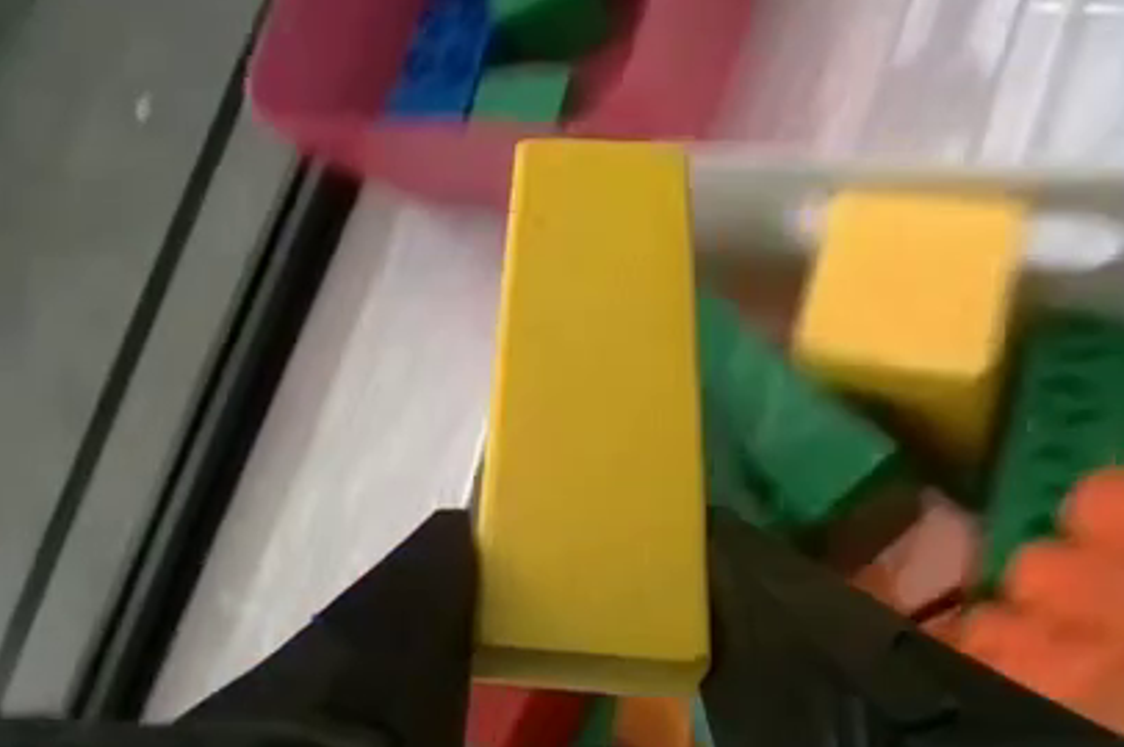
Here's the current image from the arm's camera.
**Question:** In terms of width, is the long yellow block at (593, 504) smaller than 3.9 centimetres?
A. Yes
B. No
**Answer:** A.

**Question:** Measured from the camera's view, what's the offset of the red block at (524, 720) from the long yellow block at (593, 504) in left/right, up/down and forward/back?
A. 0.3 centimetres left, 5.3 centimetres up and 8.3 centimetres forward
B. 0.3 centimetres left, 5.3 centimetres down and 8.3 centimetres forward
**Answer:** B.

